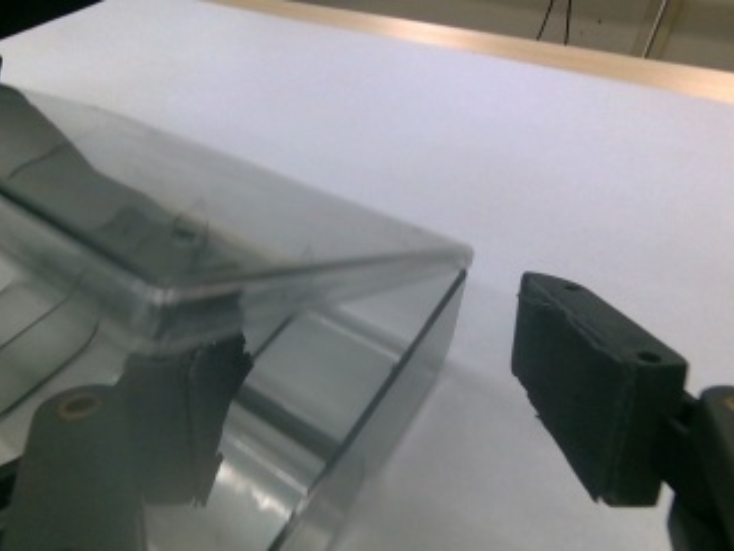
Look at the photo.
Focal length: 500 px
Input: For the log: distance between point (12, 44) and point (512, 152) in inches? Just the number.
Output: 17.1
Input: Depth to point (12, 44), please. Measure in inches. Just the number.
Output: 16.3
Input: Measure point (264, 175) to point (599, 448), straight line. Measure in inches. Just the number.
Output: 9.0
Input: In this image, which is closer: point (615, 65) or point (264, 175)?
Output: point (264, 175)
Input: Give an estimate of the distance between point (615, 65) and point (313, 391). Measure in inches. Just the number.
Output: 15.1
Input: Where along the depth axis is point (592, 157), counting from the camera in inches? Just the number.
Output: 11.0
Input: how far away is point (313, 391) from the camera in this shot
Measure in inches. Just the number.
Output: 6.9
